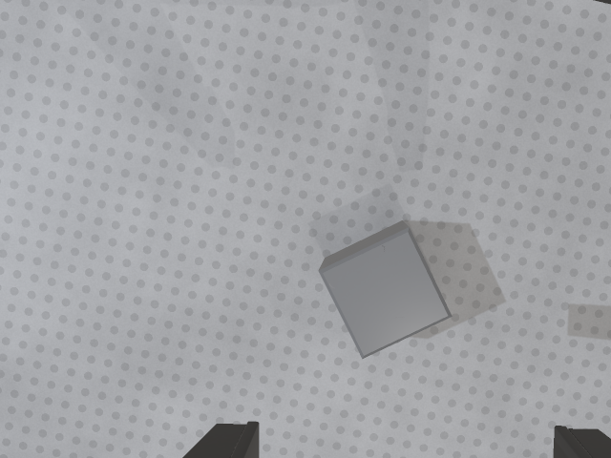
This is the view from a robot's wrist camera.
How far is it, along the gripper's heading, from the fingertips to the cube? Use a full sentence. Only counting the approach direction, the cube is forward of the fingertip plane by 111 mm.
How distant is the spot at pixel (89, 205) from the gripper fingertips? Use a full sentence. Right now, the spot at pixel (89, 205) is 211 mm from the gripper tips.
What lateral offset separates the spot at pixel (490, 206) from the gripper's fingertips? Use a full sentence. Seen from the wrist camera, the spot at pixel (490, 206) is offset from the fingertips by 52 mm to the right.
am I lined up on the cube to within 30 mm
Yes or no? yes
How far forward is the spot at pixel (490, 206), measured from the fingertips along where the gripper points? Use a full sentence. Moving straight along its axis, the tool tip reaches the level of the spot at pixel (490, 206) after 152 mm.
